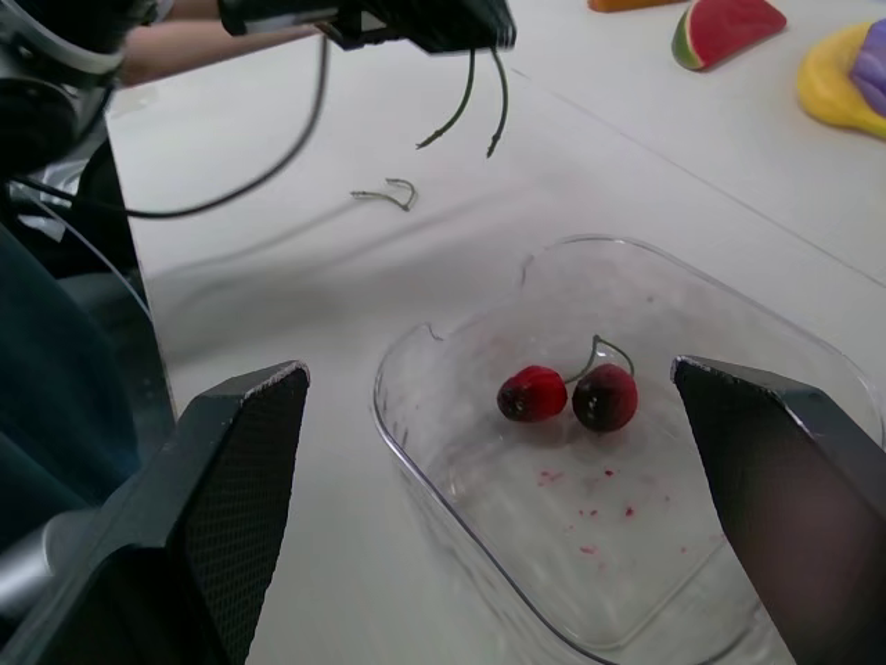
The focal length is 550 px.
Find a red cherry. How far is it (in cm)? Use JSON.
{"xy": [533, 395], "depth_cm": 26.0}
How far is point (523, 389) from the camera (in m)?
0.262
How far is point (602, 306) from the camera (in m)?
0.319
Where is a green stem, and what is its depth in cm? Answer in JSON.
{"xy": [598, 340], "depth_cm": 29.3}
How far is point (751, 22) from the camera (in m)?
0.528
